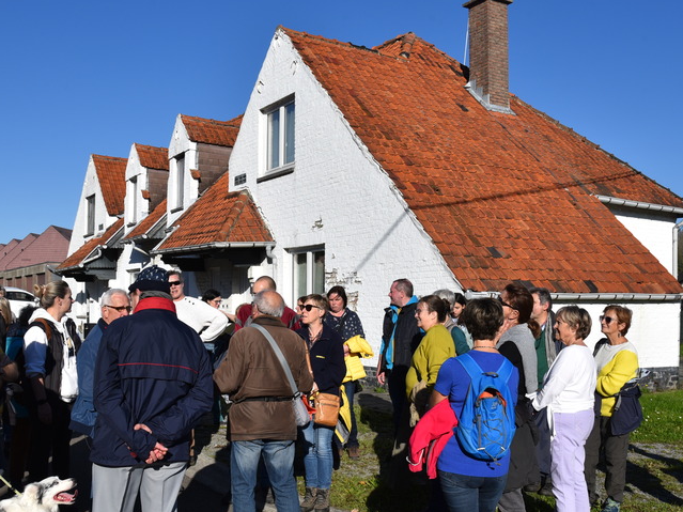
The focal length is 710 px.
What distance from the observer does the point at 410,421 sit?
231 inches

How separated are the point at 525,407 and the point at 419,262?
6688mm

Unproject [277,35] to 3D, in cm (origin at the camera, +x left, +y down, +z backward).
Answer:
(137, -465, -1521)

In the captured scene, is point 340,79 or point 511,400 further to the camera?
point 340,79

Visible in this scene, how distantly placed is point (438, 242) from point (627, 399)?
536 cm

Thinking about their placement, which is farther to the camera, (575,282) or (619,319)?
(575,282)

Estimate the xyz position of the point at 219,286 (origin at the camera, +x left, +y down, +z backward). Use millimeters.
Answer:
(2800, 715, -16093)

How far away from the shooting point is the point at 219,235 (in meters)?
14.3

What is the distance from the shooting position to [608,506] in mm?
6053

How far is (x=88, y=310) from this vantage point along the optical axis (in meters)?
25.9

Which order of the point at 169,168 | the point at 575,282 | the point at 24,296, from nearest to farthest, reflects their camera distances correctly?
the point at 575,282 → the point at 169,168 → the point at 24,296

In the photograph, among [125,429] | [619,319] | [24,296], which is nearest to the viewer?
[125,429]

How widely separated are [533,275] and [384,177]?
295cm

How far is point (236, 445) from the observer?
4.95m

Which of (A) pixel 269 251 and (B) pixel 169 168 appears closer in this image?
(A) pixel 269 251

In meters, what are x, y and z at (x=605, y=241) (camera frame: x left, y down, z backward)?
(-5.06, -0.27, -13.80)

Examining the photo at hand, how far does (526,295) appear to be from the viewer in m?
5.26

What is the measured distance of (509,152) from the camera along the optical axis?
50.1 feet

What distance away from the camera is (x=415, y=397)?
18.1 feet

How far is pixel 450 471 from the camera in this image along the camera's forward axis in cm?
391

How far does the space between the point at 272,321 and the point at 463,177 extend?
8.78m

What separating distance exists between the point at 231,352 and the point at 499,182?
9884 millimetres

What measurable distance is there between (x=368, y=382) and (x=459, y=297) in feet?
17.5
